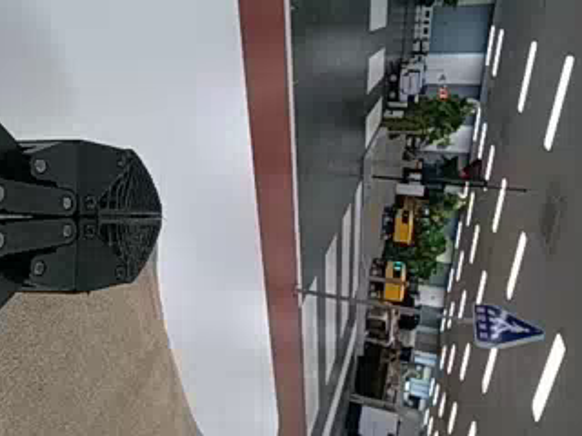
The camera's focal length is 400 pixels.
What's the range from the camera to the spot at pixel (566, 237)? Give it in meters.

4.703 meters

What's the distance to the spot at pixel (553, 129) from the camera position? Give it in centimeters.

559.4 centimeters

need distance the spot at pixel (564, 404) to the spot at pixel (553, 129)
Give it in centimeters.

365.0 centimeters

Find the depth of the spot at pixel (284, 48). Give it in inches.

111.1 inches

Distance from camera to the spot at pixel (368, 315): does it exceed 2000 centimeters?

No

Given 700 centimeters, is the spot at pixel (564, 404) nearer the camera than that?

Yes

